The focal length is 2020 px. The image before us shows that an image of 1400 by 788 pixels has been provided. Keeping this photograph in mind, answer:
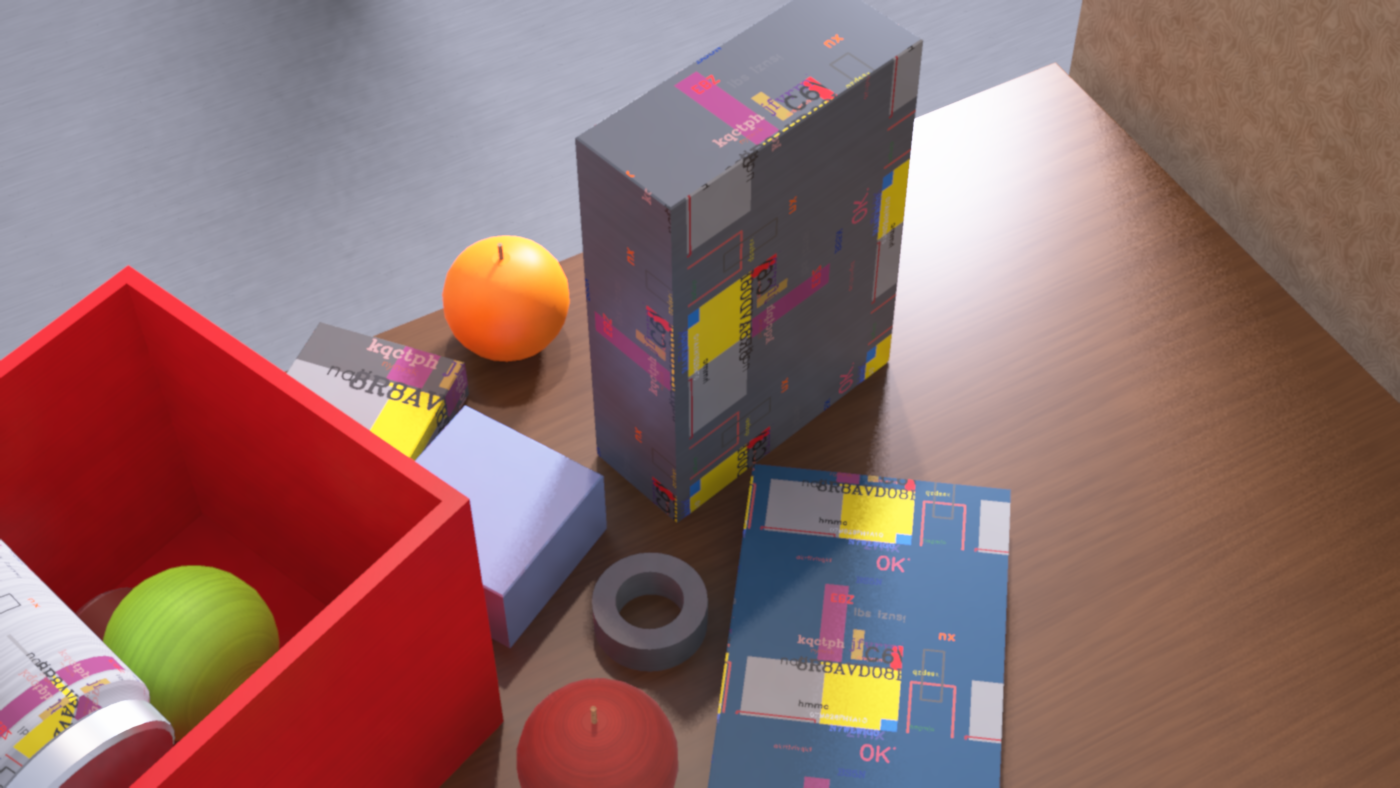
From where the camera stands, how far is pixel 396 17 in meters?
2.394

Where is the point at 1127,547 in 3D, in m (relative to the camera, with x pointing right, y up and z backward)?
(0.207, -0.074, -0.979)

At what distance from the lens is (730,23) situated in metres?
2.385

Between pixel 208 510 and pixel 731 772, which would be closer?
pixel 731 772

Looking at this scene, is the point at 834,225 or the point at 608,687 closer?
the point at 608,687

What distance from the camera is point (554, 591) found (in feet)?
3.154

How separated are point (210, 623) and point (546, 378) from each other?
0.985ft

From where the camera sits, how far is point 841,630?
3.019ft

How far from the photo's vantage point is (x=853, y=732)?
2.908 ft

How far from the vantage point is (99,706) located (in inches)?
27.99

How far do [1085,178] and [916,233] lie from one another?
0.107 m

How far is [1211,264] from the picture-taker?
109.8cm

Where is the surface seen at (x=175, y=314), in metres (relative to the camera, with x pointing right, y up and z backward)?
(-0.221, 0.033, -0.849)

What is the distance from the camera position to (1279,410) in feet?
3.388

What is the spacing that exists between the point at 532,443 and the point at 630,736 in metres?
0.178

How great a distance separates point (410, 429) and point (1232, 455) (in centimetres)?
41.1

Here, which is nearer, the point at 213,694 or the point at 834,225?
the point at 213,694
